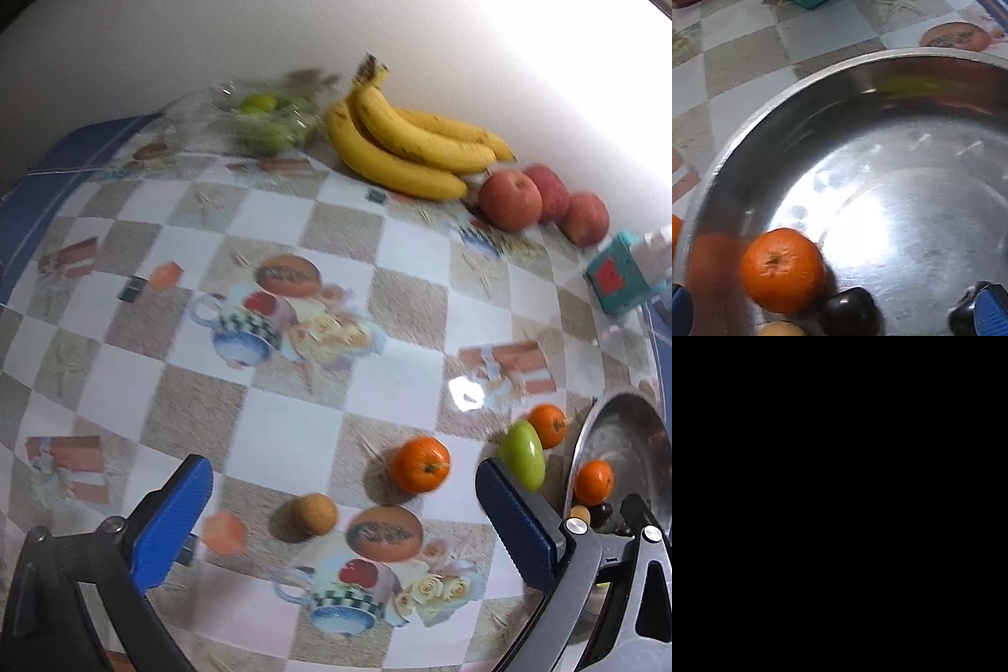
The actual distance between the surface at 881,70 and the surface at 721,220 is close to 11.8 cm.
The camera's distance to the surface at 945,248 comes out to 17.2 cm.
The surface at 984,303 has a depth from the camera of 10.2 cm.
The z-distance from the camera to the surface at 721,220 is 17.9 cm.
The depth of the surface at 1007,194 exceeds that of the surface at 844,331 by 3.1 cm.
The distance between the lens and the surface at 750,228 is 18.9 cm.
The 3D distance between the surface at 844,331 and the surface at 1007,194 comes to 10.8 cm.
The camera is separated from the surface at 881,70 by 20.0 cm.
